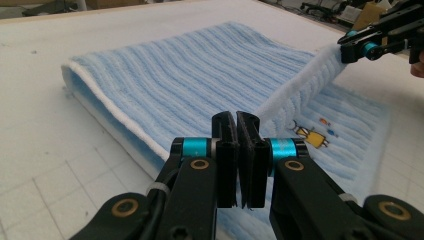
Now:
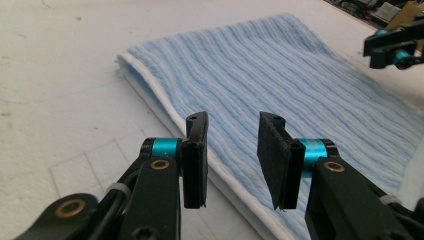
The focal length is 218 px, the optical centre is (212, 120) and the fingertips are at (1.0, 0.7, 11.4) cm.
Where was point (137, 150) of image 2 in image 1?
[90, 169]
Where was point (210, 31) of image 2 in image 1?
[158, 42]
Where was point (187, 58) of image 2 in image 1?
[138, 69]
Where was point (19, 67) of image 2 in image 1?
out of view
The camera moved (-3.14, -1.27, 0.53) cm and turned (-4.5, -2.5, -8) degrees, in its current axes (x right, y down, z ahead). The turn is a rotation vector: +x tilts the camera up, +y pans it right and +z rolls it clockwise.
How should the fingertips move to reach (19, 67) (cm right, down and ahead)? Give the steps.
Same point in image 1: out of view, so can't triangulate
Depth: about 17.4 cm
Right of the camera: about -15.6 cm
Down from the camera: about -4.2 cm
Offset = (right, down, depth) - fingertips = (-15.6, -4.2, 17.4) - (1.0, 0.7, 11.4) = (-16.6, -4.9, 6.0) cm
If I closed now, would that point be between the fingertips? no
